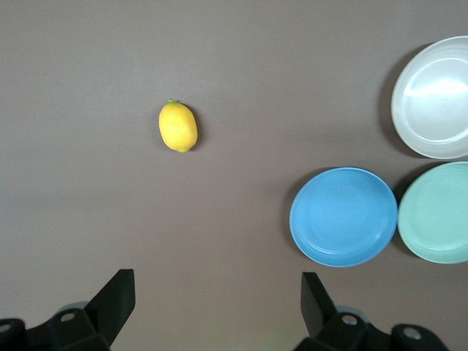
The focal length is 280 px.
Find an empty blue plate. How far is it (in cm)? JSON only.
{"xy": [343, 217], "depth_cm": 54.9}
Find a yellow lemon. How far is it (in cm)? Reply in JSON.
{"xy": [178, 127], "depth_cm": 47.0}
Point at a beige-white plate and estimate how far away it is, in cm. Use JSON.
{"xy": [433, 98], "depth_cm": 48.8}
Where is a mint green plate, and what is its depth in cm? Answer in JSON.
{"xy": [439, 212], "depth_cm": 53.7}
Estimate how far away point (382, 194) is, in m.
0.528
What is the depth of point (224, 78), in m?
0.503
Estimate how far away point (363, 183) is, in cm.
53.0
